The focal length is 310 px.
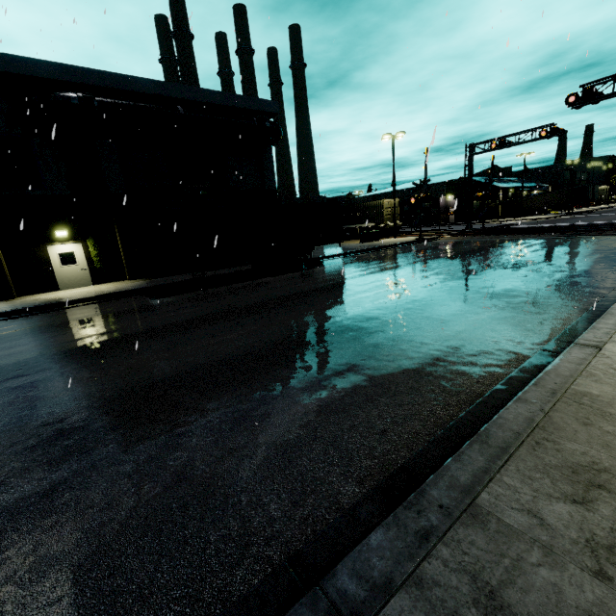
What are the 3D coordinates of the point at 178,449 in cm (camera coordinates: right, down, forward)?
(-153, 166, 363)

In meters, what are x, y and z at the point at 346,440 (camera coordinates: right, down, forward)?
(0.44, 1.50, 3.50)

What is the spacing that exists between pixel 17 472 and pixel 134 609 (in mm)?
2572

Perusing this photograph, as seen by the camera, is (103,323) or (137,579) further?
(103,323)

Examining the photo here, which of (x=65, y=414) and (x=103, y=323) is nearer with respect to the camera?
(x=65, y=414)

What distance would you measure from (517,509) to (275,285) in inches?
472

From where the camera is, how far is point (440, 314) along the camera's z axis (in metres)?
7.55

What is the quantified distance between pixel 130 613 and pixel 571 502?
317 cm

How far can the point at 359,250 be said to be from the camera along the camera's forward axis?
23188mm

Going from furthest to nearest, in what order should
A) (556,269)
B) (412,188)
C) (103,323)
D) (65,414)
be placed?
1. (412,188)
2. (556,269)
3. (103,323)
4. (65,414)

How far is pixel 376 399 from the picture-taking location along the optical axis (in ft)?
13.9

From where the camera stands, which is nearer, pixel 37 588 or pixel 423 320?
pixel 37 588

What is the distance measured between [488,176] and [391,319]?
2702 inches

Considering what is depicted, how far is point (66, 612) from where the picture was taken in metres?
2.10

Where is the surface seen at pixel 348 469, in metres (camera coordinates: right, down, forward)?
(0.41, 1.62, 3.09)

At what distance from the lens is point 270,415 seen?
411cm

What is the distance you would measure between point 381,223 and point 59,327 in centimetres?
3107

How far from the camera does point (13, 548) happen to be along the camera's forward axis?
260cm

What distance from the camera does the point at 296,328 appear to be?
7520 millimetres

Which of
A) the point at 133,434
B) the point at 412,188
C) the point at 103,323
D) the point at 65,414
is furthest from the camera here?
the point at 412,188

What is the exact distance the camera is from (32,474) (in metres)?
3.46

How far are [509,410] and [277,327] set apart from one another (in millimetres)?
5351

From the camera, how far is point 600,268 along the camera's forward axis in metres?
10.8
